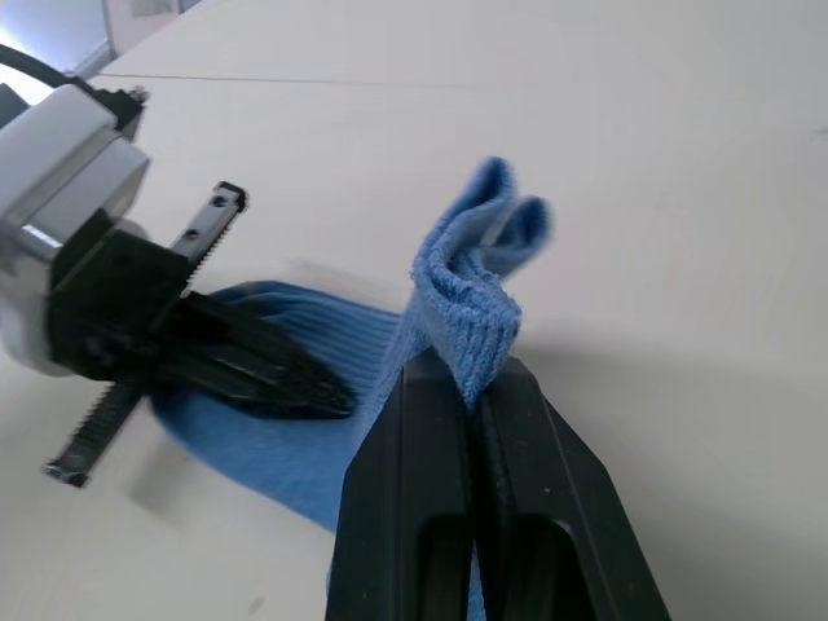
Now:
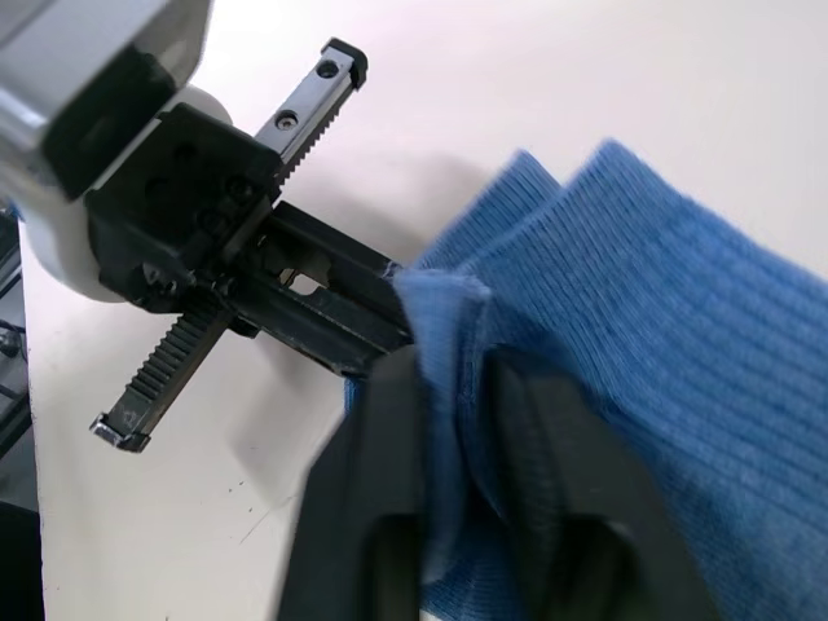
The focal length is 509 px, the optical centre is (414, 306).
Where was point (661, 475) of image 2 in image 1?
[298, 359]
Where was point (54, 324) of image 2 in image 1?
out of view
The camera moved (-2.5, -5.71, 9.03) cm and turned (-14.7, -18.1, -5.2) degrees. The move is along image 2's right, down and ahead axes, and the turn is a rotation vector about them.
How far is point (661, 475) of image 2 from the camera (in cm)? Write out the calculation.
Same point in image 1: (298, 359)
Lens distortion: small
With the camera's turn undone = (298, 359) rotated by (14.7, 18.1, 5.2) degrees = (463, 224)
Shift in y = 224 - 475 = -251 px
Pixels from centre = 224 - 306 = -82 px
Depth = (focal length · move down - pixels from centre · move ahead) / shift = (509 · (-5.71) - (-82) · 9.03) / (-251) = (-2906.39 - (-740.46)) / (-251) = -2165.93 / (-251) = 8.6 cm
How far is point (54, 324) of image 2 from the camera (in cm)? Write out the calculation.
Same point in image 1: out of view, so can't triangulate
Depth ≈ 26.6 cm
